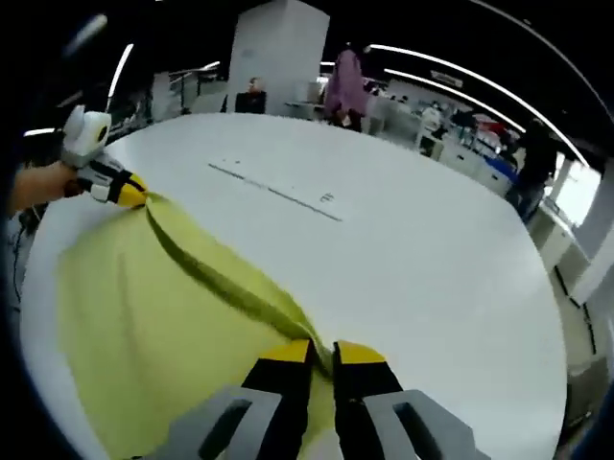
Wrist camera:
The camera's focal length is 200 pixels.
Query: distance from camera to the white table seen at 403,259? Tell me briefly.
Result: It's 20.5 cm away.
Query: distance from camera to point 401,136? Tell me briefly.
Result: It's 166.6 cm away.
Query: distance from camera to point 253,221? Tell me briefly.
Result: It's 22.1 cm away.
Query: distance from camera to point 252,212? Tell me briefly.
Result: It's 23.3 cm away.
Query: distance from camera to point 216,172? Tell me briefly.
Result: It's 30.8 cm away.
